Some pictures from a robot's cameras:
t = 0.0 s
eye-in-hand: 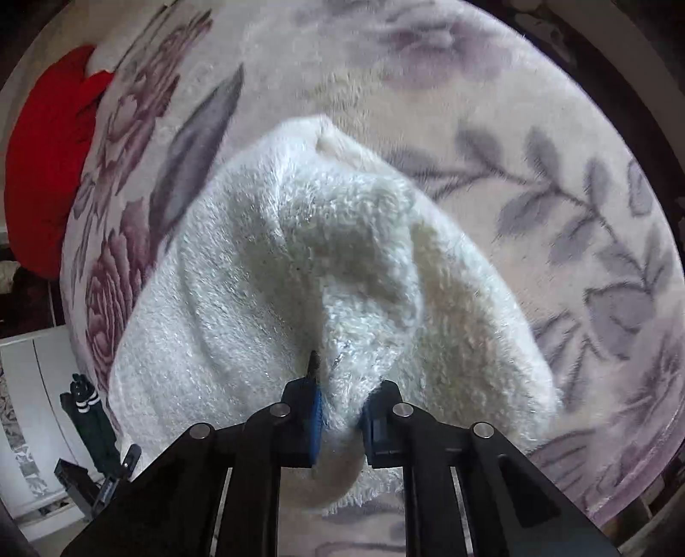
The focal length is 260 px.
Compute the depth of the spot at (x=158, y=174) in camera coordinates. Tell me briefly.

Roughly 237mm from the viewpoint.

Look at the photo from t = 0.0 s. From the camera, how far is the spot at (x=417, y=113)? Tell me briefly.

Around 166mm.

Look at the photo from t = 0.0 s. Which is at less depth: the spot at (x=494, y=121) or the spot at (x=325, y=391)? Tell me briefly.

I'd say the spot at (x=325, y=391).

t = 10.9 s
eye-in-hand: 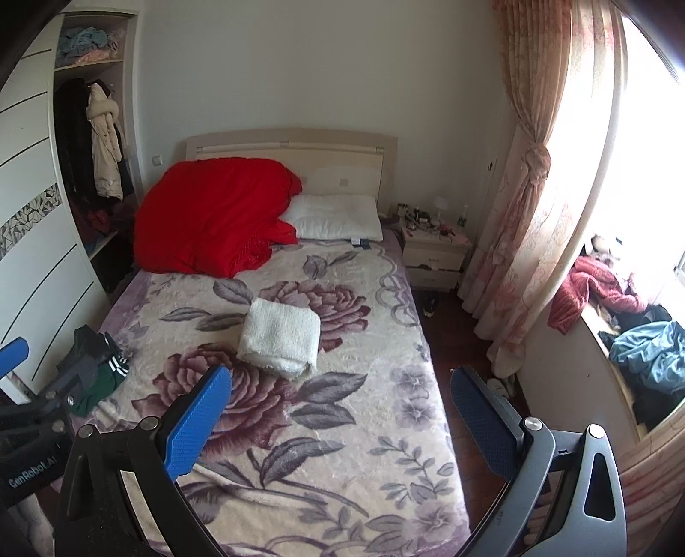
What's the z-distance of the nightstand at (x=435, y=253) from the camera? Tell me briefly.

1691mm.

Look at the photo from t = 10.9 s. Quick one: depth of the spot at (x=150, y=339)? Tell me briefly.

Maybe 814mm.

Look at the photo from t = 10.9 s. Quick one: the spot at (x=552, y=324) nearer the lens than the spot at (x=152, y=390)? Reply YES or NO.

NO

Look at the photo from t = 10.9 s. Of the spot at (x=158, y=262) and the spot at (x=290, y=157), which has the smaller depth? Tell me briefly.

Should be the spot at (x=158, y=262).

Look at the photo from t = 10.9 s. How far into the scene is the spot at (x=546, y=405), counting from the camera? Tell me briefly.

It's 1221mm away.

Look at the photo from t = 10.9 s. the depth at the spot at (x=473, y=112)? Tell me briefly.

Depth: 1384mm.

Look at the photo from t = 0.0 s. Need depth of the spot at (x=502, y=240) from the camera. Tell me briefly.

About 155mm from the camera.

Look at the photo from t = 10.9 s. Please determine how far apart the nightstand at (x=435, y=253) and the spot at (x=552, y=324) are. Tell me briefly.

Approximately 921mm.

